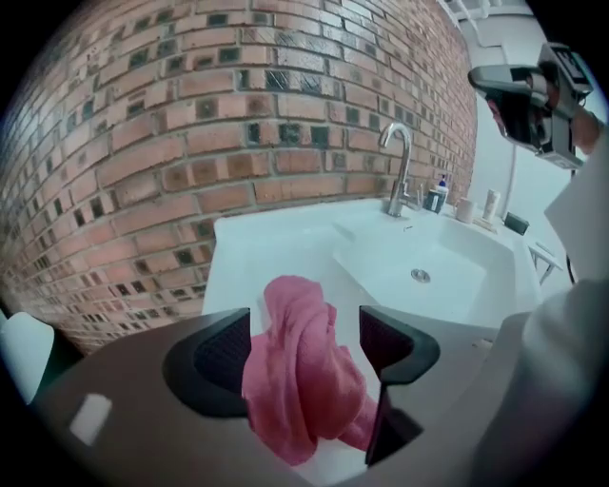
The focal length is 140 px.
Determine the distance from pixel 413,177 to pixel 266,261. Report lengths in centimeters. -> 63.8
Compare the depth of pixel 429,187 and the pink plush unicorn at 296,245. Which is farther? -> Can't see any pink plush unicorn
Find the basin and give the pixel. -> 419,271
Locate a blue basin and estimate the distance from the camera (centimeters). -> Not found
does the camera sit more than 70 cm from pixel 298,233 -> No
